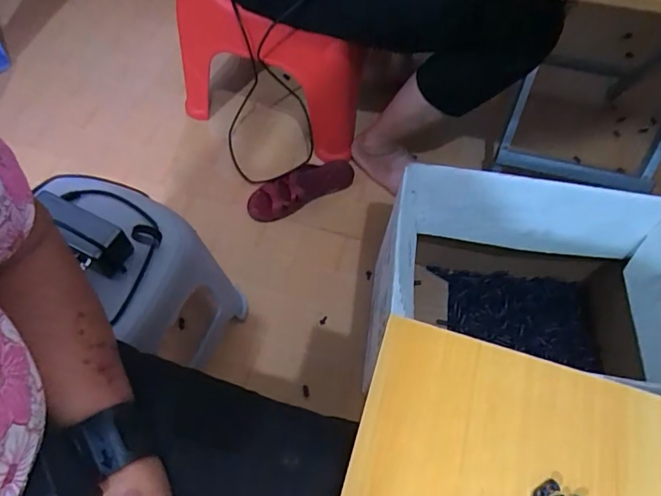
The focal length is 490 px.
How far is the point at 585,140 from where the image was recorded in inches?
50.33

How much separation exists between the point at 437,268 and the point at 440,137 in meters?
0.361

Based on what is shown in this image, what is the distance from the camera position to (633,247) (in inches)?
31.01

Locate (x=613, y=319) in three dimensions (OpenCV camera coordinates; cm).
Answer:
(48.2, 12.2, 88.2)

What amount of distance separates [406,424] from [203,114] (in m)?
0.905

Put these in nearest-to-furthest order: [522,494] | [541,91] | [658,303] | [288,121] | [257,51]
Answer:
[522,494]
[658,303]
[257,51]
[288,121]
[541,91]

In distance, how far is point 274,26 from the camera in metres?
0.816

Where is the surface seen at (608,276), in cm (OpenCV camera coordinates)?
(47.8, 4.9, 89.2)

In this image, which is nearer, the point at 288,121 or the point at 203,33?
the point at 203,33

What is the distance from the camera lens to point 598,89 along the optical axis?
1233 millimetres

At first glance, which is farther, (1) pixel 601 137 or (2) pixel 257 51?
(1) pixel 601 137

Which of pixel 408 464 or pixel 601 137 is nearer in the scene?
pixel 408 464

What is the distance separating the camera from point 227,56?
3.497 ft

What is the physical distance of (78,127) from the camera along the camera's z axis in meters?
1.082

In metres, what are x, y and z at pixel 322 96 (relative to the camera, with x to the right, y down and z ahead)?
(-0.016, -0.292, 0.949)

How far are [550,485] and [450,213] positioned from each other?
51.6 cm

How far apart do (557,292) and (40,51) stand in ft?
4.282

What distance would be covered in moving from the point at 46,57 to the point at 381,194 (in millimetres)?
916

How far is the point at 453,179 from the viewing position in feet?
2.424

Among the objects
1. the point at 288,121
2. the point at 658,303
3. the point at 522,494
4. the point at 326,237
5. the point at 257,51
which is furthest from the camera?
the point at 288,121

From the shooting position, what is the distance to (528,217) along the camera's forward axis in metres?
0.775

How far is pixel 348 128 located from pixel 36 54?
0.816 m

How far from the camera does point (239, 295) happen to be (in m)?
0.859
